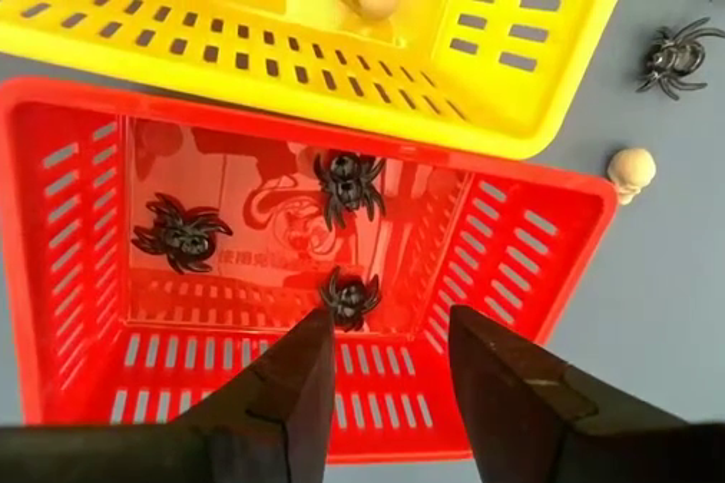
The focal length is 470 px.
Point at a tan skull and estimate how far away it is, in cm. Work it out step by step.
Location: (634, 169)
Endpoints: (612, 154), (644, 188)
Apparent size = sqrt((644 - 612)^2 + (188 - 154)^2) = 47 px
Physical size: about 1.8 cm
Depth = focal length * physical size / apparent size = 470 * 1.8 / 47 = 18.0 cm
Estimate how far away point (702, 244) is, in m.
0.225
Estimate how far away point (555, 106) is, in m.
0.112
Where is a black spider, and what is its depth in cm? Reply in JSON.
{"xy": [675, 58], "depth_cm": 17.4}
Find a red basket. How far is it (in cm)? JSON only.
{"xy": [59, 258], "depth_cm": 12.0}
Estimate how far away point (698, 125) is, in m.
0.192
